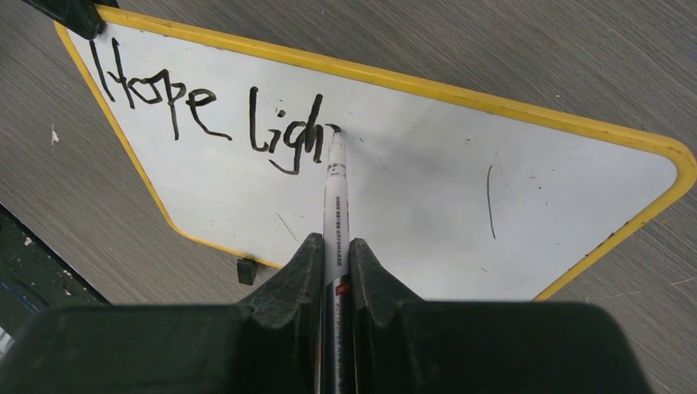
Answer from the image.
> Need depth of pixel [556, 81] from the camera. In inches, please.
12.0 inches
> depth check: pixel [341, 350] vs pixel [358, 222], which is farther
pixel [358, 222]
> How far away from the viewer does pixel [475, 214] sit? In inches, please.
7.8 inches
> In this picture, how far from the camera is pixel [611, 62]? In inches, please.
11.7 inches
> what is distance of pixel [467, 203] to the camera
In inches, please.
7.7 inches
